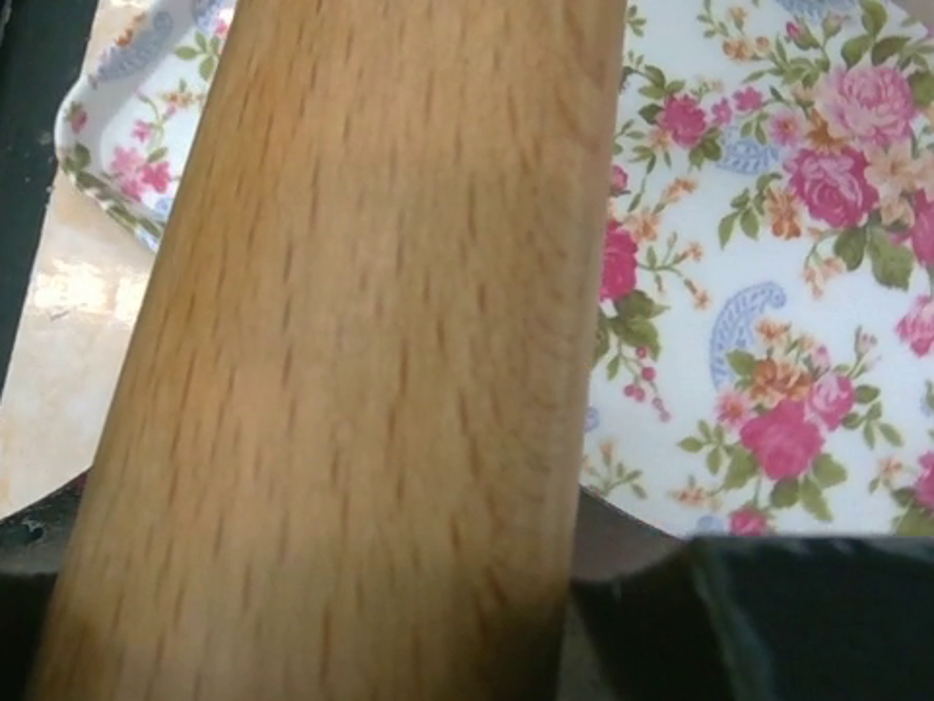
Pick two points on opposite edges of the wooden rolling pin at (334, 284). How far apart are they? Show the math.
True span ≈ 4.8 cm
Endpoints: (155, 264), (593, 313)
Span in pixels = √((593 - 155)² + (313 - 264)²) = 441 px
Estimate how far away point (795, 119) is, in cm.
28.3
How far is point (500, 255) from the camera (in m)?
0.09
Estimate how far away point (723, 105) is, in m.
0.28
